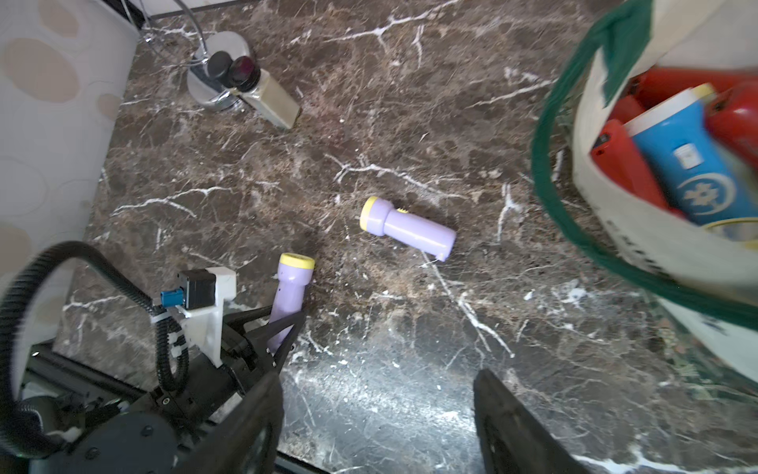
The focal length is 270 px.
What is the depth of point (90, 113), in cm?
59.4
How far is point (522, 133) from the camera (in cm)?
34.2
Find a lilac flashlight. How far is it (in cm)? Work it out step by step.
Position in the image: (419, 232)
Edges: (362, 210), (452, 246)
Size in pixels = sqrt((452 - 362)**2 + (246 - 210)**2) = 97 px
True size ~ 11.8 cm
Distance = focal length * true size / size in pixels = 270 * 11.8 / 97 = 32.8 cm
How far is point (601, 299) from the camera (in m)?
0.29
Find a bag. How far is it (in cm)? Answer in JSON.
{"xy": [635, 43], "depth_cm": 13.9}
